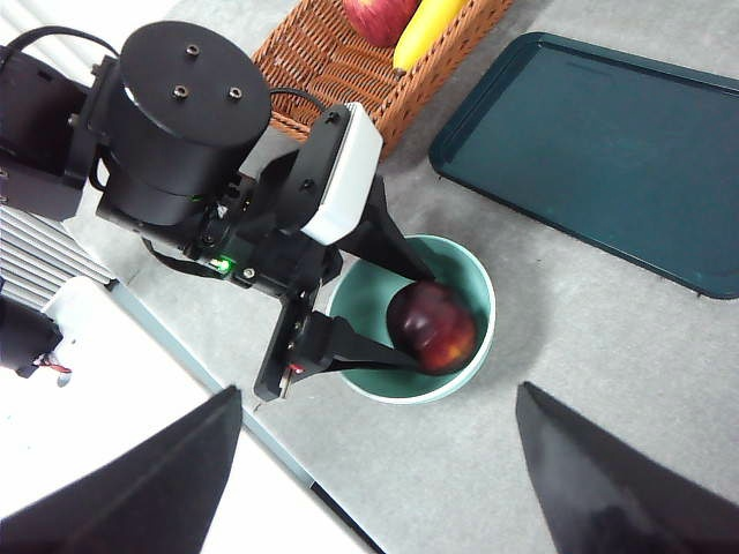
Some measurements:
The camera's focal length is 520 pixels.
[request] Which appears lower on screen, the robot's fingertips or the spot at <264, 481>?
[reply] The spot at <264, 481>.
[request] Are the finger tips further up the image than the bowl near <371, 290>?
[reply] No.
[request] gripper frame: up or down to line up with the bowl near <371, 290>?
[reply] Down.
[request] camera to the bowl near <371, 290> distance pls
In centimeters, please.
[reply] 39.1 centimetres.
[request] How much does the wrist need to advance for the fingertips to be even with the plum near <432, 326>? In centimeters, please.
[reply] 18.8 centimetres.
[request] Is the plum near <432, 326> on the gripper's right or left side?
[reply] Right.
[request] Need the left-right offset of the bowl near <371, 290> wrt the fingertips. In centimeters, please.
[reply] Left by 0.6 centimetres.
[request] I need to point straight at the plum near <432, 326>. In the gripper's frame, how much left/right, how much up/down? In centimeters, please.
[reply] Right by 3.3 centimetres, then down by 7.5 centimetres.
